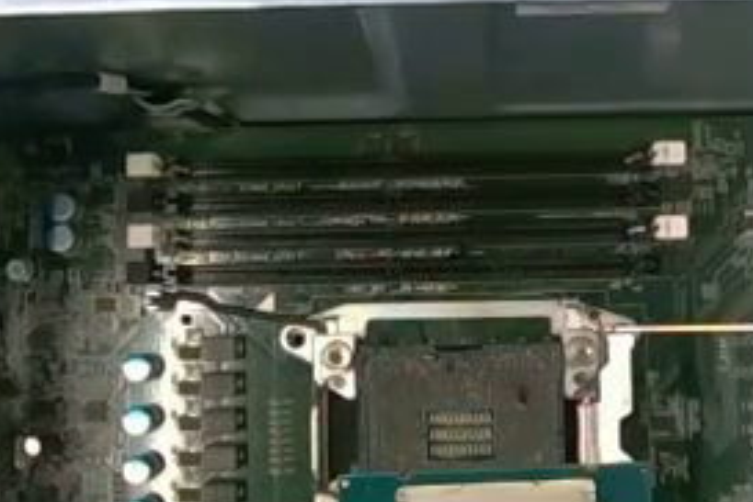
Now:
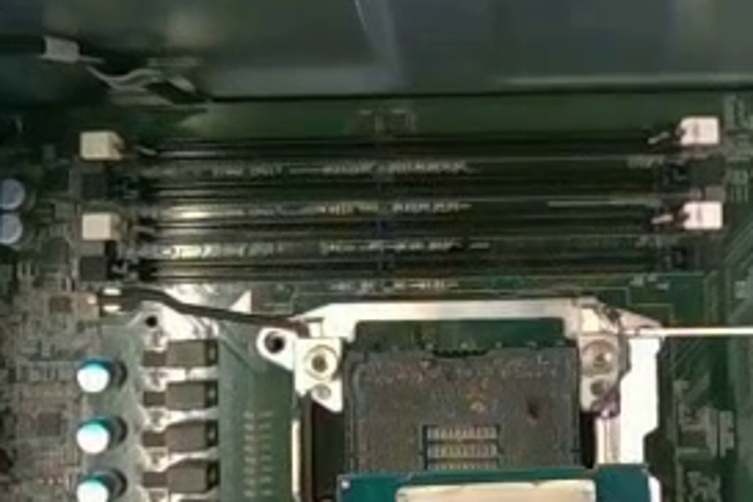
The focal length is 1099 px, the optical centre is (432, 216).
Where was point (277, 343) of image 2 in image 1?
[298, 338]
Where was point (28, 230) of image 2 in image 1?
[78, 239]
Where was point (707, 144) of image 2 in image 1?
[676, 164]
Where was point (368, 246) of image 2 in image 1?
[377, 254]
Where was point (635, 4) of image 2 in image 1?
[608, 49]
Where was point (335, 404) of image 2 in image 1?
[349, 392]
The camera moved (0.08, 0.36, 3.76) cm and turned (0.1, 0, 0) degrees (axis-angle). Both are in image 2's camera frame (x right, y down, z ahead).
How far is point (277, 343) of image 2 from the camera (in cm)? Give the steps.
In image 1: (298, 338)
Lens distortion: small
Without the rotation = (298, 338) rotated by (-0.1, 0, 0) degrees = (298, 340)
Shift in x = 298 - 277 = 21 px
Pixels from centre = 298 - 432 = -134 px
Depth = (focal length * move right - pixels from centre * move ahead) / shift = (1099 * 0.08 - (-134) * 3.76) / 21 = (87.92 - (-503.84)) / 21 = 591.76 / 21 = 28.2 cm
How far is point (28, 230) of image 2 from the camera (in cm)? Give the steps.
In image 1: (78, 239)
Lens distortion: small
Without the rotation = (78, 239) rotated by (-0.1, 0, 0) degrees = (78, 241)
Shift in x = 78 - 28 = 50 px
Pixels from centre = 78 - 432 = -354 px
Depth = (focal length * move right - pixels from centre * move ahead) / shift = (1099 * 0.08 - (-354) * 3.76) / 50 = (87.92 - (-1331.04)) / 50 = 1418.96 / 50 = 28.4 cm
